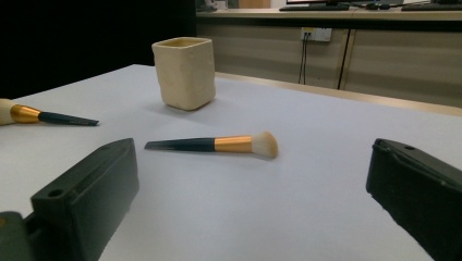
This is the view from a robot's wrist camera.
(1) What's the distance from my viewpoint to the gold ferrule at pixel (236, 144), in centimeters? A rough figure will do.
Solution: It's 29 cm away.
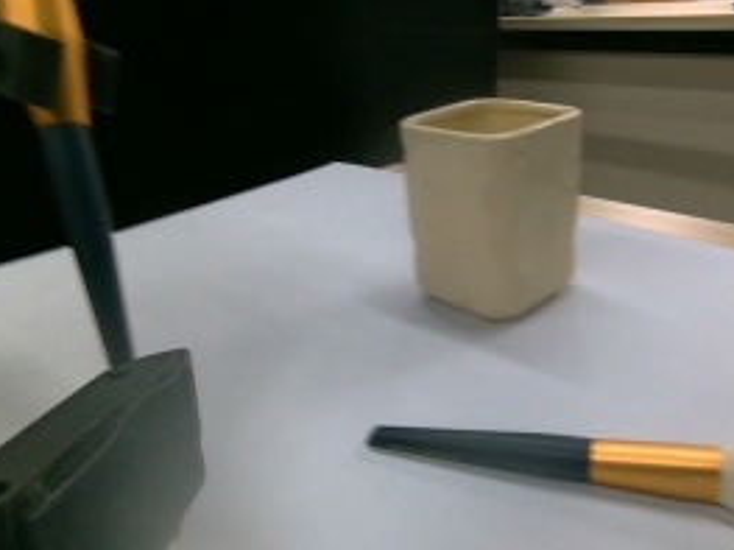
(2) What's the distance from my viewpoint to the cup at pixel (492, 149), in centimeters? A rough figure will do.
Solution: It's 30 cm away.
